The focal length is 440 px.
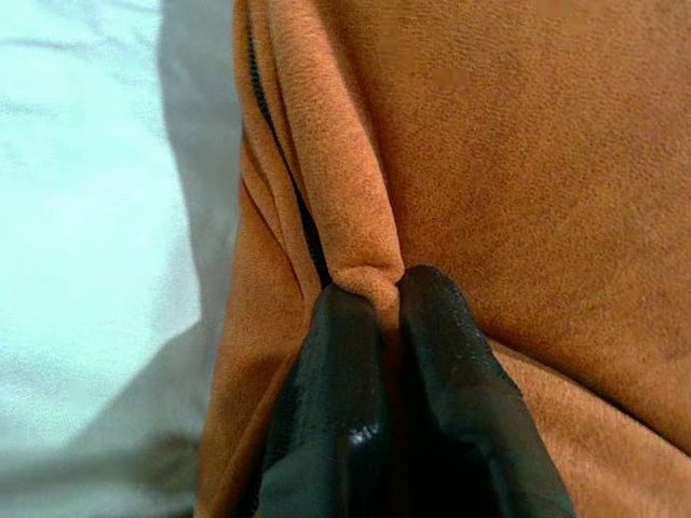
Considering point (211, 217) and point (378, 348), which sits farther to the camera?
point (211, 217)

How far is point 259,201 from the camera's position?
109 mm

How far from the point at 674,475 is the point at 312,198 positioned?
91 millimetres

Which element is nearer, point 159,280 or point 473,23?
point 473,23

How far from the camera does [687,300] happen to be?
0.09 metres

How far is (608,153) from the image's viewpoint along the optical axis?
0.09m

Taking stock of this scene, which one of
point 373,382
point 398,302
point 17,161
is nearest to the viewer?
point 373,382

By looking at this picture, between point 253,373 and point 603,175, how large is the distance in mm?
87

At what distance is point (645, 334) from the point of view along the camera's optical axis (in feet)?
0.29

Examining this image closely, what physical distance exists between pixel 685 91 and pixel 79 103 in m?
0.14

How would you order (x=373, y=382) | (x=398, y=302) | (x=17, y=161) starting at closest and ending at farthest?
(x=373, y=382), (x=398, y=302), (x=17, y=161)

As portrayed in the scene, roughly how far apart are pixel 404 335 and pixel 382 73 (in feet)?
0.18

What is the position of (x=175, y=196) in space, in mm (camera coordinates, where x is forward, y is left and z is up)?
(119, 46, 17)

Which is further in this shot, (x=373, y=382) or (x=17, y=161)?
(x=17, y=161)

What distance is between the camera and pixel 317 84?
0.281 ft

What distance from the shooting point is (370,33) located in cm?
9.1

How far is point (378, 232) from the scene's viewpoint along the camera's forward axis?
0.09m

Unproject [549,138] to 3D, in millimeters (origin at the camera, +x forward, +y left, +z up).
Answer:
(90, -42, 25)

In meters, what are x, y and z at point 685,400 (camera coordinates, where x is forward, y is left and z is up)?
(0.090, -0.071, -0.029)

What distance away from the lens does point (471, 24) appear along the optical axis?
0.291 feet

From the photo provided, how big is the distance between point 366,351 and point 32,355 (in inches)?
3.05

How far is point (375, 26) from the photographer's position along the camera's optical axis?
3.57 inches

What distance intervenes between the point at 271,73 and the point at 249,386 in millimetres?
70
